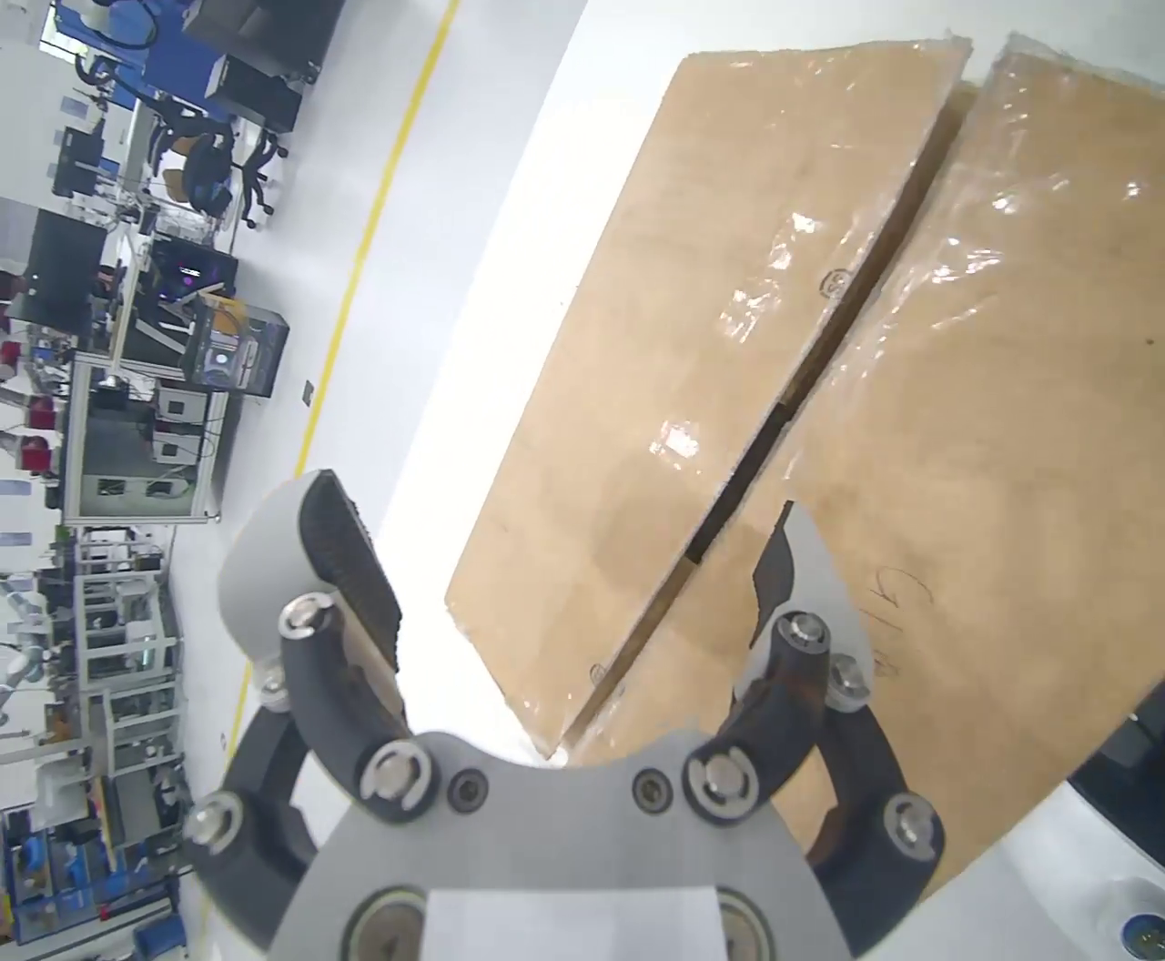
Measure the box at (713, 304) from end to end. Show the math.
Actual span ≈ 32.2 cm
Endpoints: (524, 725), (828, 50)
Span in the image = sqrt((828 - 524)^2 + (725 - 50)^2) = 740 px
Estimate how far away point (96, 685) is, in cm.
331.2
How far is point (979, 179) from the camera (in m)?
0.119
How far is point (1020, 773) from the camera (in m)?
0.111
